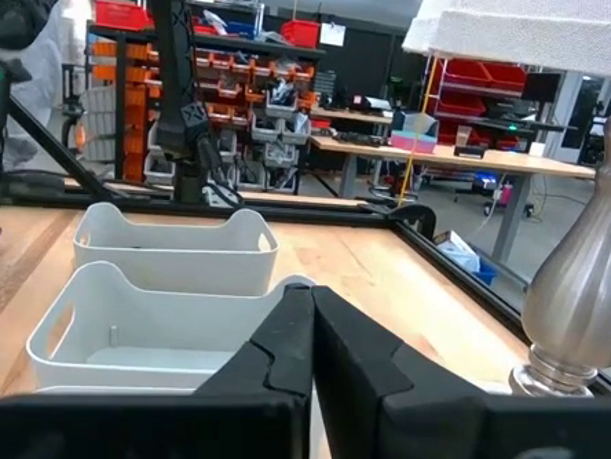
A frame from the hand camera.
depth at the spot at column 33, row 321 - 0.38 m.
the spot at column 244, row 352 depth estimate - 0.07 m.
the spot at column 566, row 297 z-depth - 0.25 m.
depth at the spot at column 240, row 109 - 2.11 m.
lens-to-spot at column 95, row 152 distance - 2.51 m.
